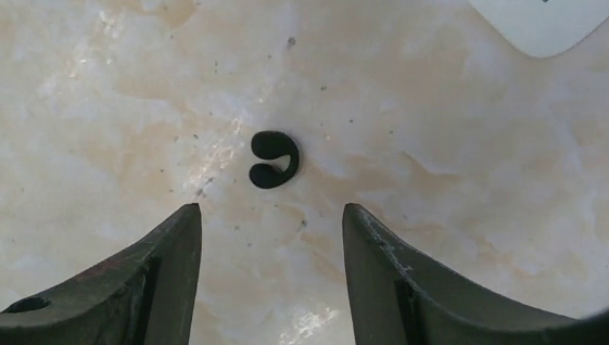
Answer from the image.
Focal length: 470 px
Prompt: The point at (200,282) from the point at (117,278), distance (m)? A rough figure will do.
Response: 0.15m

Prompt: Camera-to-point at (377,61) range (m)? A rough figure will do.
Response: 0.21m

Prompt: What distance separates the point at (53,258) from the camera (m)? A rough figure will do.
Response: 0.25m

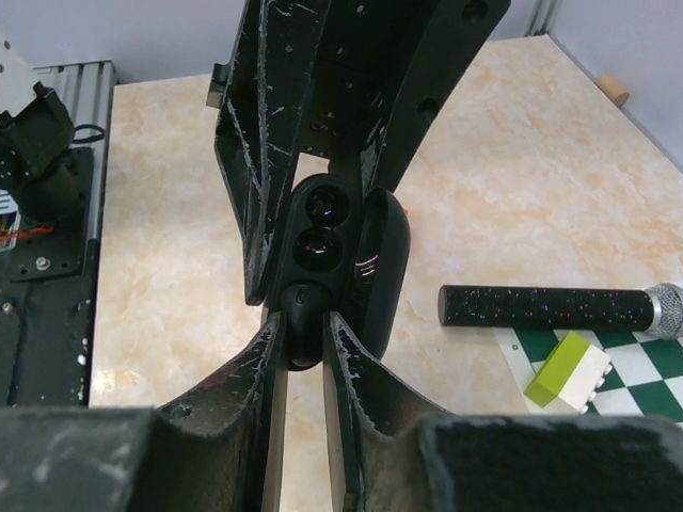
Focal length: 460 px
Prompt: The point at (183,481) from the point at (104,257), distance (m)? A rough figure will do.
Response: 0.50m

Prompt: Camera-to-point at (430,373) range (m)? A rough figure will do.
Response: 0.42m

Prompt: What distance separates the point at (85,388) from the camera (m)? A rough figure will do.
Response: 0.40m

